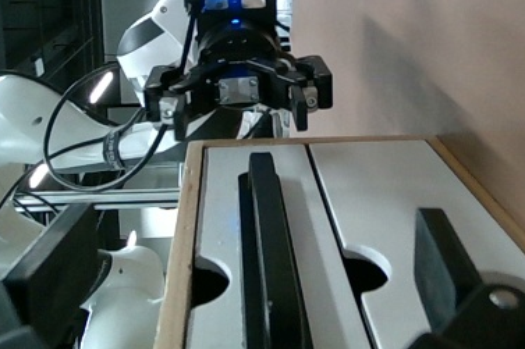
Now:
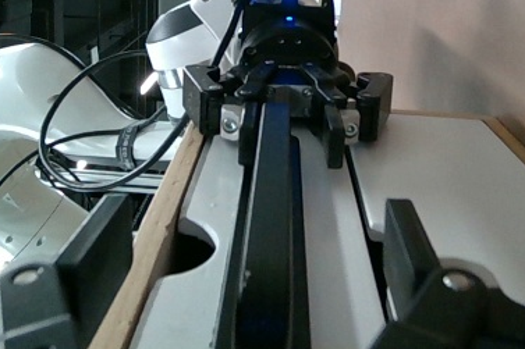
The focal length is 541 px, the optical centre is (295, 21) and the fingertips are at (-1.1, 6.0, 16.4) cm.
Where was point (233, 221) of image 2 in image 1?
[239, 255]
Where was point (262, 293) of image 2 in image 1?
[282, 316]
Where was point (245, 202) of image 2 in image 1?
[252, 240]
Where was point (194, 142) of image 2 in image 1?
[193, 186]
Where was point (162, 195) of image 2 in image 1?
[178, 237]
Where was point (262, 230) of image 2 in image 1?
[273, 263]
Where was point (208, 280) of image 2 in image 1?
[229, 306]
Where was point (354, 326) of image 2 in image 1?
[342, 331]
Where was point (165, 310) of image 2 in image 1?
[202, 333]
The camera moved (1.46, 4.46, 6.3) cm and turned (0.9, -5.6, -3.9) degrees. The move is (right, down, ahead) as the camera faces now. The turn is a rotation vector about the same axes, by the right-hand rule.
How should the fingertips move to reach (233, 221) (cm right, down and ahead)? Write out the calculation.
In image 1: (239, 255)
Lens distortion: small
Corrected for the turn = (239, 255) rotated by (-0.9, 5.6, 3.9) degrees = (276, 261)
Shift in x = 276 − 233 = 43 px
Pixels from centre = 276 − 295 = -19 px
Depth = (focal length × move right − pixels from centre × move ahead) ÷ shift = (541 × 1.46 − (-19) × 6.3) ÷ 43 = (789.86 − (-119.7)) ÷ 43 = 909.56 ÷ 43 = 21.2 cm
Right of the camera = (x − centre x) × depth ÷ focal length = (233 − 295) × 21.2 ÷ 541 = -2.4 cm
Down from the camera = (y − centre y) × depth ÷ focal length = (221 − 21) × 21.2 ÷ 541 = 7.8 cm
From the fingertips = (right, down, depth) − fingertips = (-2.4, 7.8, 21.2) − (-1.1, 6.0, 16.4) = (-1.3, 1.8, 4.8) cm
Between the fingers? no
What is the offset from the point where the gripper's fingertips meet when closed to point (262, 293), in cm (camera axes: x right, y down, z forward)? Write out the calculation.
In image 1: (282, 316)
Lens distortion: small
Corrected for the turn = (282, 316) rotated by (-0.9, 5.6, 3.9) degrees = (314, 328)
Shift in x = 314 − 262 = 52 px
Pixels from centre = 314 − 295 = 19 px
Depth = (focal length × move right − pixels from centre × move ahead) ÷ shift = (541 × 1.46 − 19 × 6.3) ÷ 52 = (789.86 − 119.7) ÷ 52 = 670.16 ÷ 52 = 12.9 cm
Right of the camera = (x − centre x) × depth ÷ focal length = (262 − 295) × 12.9 ÷ 541 = -0.8 cm
Down from the camera = (y − centre y) × depth ÷ focal length = (293 − 21) × 12.9 ÷ 541 = 6.5 cm
From the fingertips = (right, down, depth) − fingertips = (-0.8, 6.5, 12.9) − (-1.1, 6.0, 16.4) = (0.3, 0.5, -3.5) cm
Between the fingers? maybe
